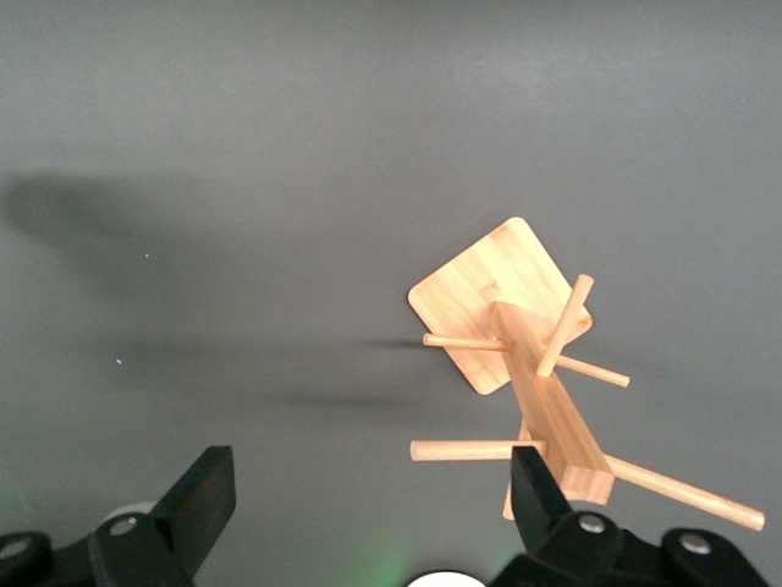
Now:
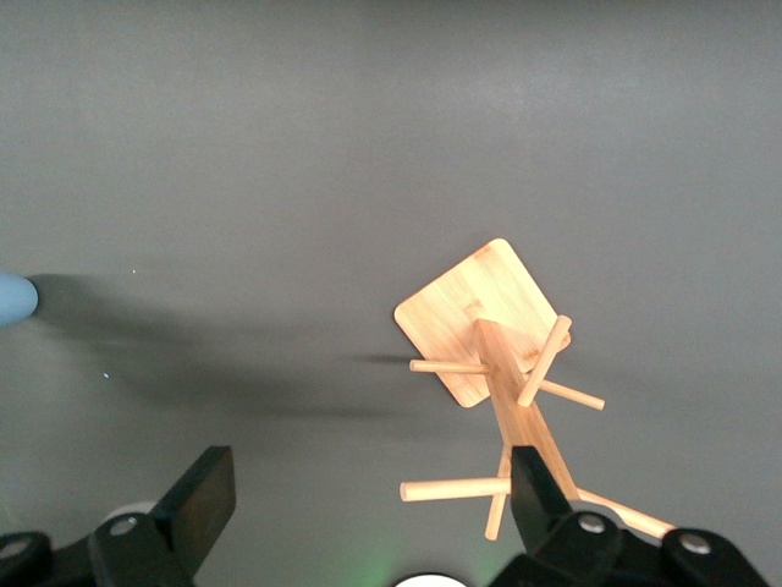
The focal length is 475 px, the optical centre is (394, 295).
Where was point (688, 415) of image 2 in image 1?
[719, 404]
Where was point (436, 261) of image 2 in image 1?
[451, 241]
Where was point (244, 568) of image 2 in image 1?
[255, 562]
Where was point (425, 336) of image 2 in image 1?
[440, 319]
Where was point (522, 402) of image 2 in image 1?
[541, 372]
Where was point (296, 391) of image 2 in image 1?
[307, 378]
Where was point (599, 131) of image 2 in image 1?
[619, 104]
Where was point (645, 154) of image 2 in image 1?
[669, 127]
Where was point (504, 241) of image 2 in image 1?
[521, 220]
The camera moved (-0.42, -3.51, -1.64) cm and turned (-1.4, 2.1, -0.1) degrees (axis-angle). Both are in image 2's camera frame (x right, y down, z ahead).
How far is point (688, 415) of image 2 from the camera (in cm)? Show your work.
Match in image 1: (719, 404)
Lens distortion: small
With the camera's turn undone = (719, 404) rotated by (1.4, -2.1, 0.1) degrees = (692, 390)
Shift in y = 390 − 415 = -25 px
Pixels from centre = 390 − 295 = 95 px
Depth = (focal length × move down − pixels from centre × move ahead) ÷ shift = (475 × (-3.51) − 95 × (-1.64)) ÷ (-25) = (-1667.25 − (-155.8)) ÷ (-25) = -1511.45 ÷ (-25) = 60.5 cm
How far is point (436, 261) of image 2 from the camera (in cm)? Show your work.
Match in image 1: (451, 241)
Lens distortion: small
With the camera's turn undone = (451, 241) rotated by (1.4, -2.1, 0.1) degrees = (434, 230)
Shift in y = 230 − 261 = -31 px
Pixels from centre = 230 − 295 = -65 px
Depth = (focal length × move down − pixels from centre × move ahead) ÷ shift = (475 × (-3.51) − (-65) × (-1.64)) ÷ (-31) = (-1667.25 − 106.6) ÷ (-31) = -1773.85 ÷ (-31) = 57.2 cm
